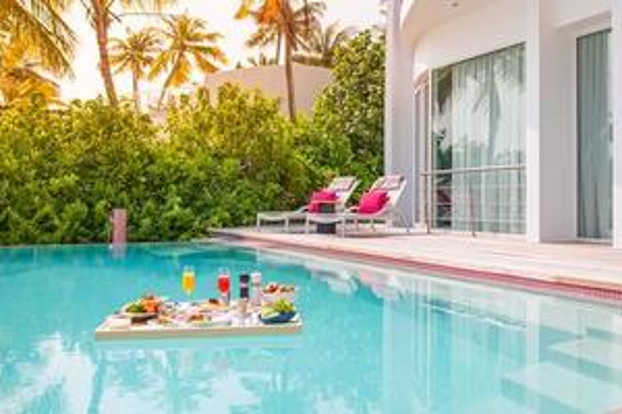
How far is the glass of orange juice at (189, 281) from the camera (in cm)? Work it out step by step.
Opposite edges: (188, 266), (188, 296)
Real span ~ 23.7 cm
Span in the image = 296 - 266 = 30 px
Focal length ~ 700 px
Depth = focal length * real span / span in the image = 700 * 23.7 / 30 = 553.0 cm
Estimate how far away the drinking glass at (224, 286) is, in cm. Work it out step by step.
Opposite edges: (223, 268), (225, 304)
Real span ~ 27.4 cm
Span in the image = sqrt((225 - 223)**2 + (304 - 268)**2) = 36 px
Depth = focal length * real span / span in the image = 700 * 27.4 / 36 = 532.8 cm
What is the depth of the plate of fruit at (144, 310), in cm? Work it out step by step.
Opposite edges: (128, 318), (162, 301)
Real span ~ 26.3 cm
Span in the image = sqrt((162 - 128)**2 + (318 - 301)**2) = 38 px
Depth = focal length * real span / span in the image = 700 * 26.3 / 38 = 484.5 cm
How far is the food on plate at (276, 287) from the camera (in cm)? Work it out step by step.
Opposite edges: (262, 288), (295, 288)
Real span ~ 25.0 cm
Span in the image = 295 - 262 = 33 px
Depth = focal length * real span / span in the image = 700 * 25.0 / 33 = 530.3 cm
